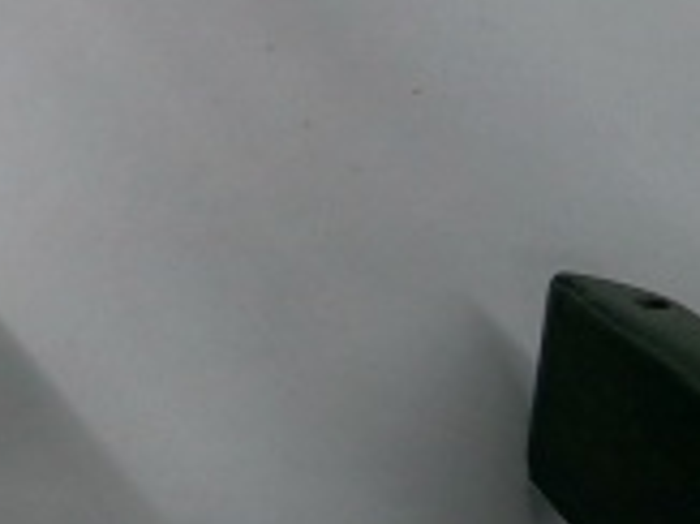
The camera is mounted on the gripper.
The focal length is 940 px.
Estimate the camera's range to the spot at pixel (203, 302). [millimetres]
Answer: 107 millimetres
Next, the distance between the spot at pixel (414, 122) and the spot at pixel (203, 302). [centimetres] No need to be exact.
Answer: 3 centimetres
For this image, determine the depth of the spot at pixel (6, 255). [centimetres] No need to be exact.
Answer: 10 centimetres
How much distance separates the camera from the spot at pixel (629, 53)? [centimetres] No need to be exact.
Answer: 13 centimetres
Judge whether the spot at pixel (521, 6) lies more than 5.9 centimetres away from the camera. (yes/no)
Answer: yes
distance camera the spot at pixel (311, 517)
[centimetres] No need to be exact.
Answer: 10 centimetres
